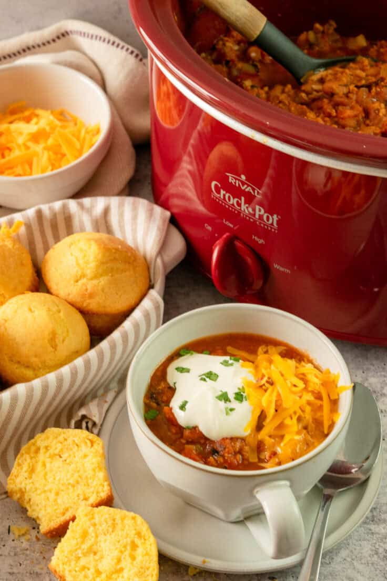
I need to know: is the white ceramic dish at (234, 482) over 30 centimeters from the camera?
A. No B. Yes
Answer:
B.
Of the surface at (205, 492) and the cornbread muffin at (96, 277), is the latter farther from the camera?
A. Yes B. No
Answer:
A.
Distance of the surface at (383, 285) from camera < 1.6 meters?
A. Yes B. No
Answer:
A.
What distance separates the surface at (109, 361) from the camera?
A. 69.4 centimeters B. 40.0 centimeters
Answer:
A.
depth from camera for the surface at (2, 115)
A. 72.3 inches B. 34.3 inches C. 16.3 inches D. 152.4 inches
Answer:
B.
